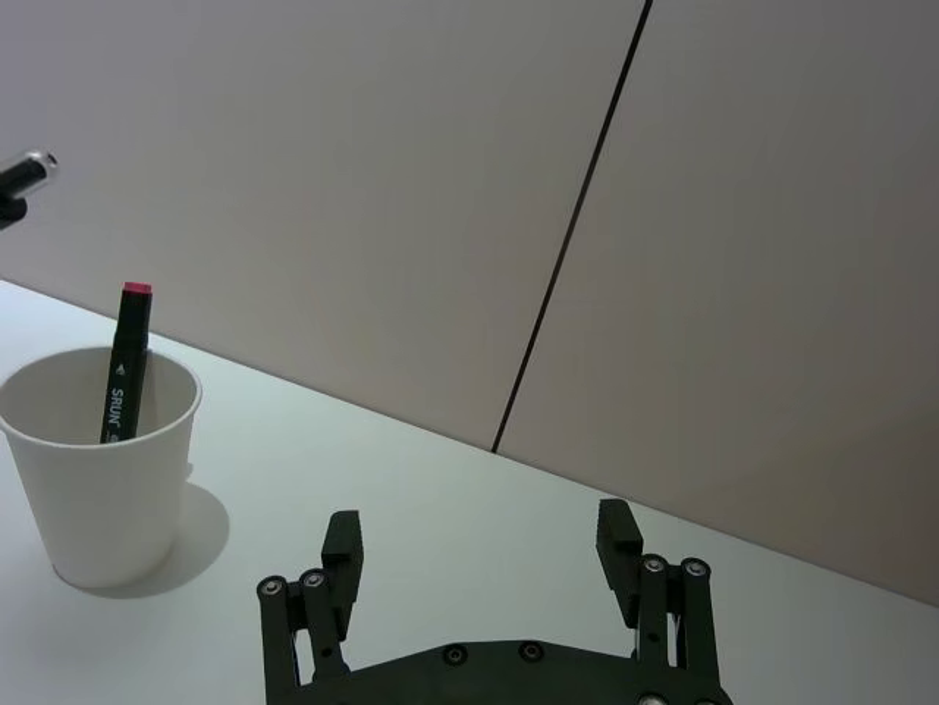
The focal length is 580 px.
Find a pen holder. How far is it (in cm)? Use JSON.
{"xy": [96, 500], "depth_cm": 30.7}
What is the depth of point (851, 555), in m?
0.543
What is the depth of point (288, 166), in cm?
49.7
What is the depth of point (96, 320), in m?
0.569
